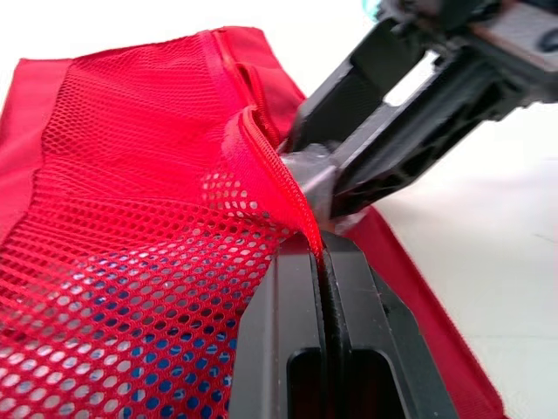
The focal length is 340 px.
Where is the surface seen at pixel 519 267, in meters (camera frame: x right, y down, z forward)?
(0.094, 0.022, 0.133)

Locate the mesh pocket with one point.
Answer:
[131, 175]

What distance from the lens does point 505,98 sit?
97 mm

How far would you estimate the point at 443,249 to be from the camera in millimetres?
139

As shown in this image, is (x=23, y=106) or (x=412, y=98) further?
(x=23, y=106)

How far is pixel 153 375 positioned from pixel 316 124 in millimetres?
102

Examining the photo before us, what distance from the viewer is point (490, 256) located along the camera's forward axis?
13.7 cm

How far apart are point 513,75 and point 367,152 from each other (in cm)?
4.3

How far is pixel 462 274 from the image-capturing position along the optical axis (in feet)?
0.433

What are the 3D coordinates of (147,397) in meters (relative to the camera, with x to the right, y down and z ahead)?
(-0.032, 0.045, 0.082)

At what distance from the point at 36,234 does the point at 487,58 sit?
162 mm

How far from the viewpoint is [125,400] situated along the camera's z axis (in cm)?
8.2

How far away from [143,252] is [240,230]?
0.108 feet

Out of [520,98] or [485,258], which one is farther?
[485,258]

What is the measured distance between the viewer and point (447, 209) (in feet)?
0.500

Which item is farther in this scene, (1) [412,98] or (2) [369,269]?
(1) [412,98]

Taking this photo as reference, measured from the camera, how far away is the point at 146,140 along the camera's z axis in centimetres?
16.4

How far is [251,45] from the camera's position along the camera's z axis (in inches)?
8.50
